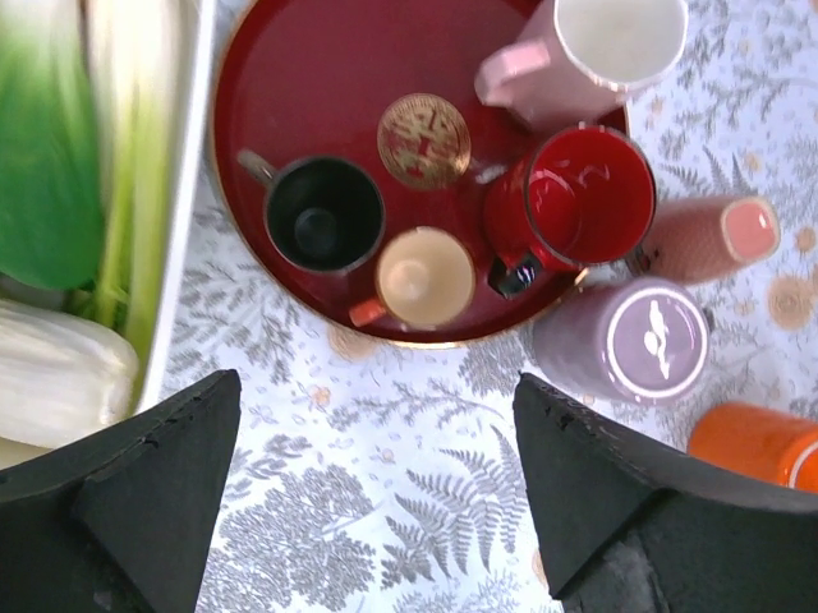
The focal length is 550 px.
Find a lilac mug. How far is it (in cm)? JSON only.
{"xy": [620, 344], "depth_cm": 34.0}
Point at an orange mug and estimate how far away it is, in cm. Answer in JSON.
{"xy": [794, 452], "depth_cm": 36.1}
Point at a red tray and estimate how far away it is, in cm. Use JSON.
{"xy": [327, 58], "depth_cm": 39.9}
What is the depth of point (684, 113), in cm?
44.4
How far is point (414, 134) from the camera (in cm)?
40.7
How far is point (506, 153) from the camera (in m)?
0.42
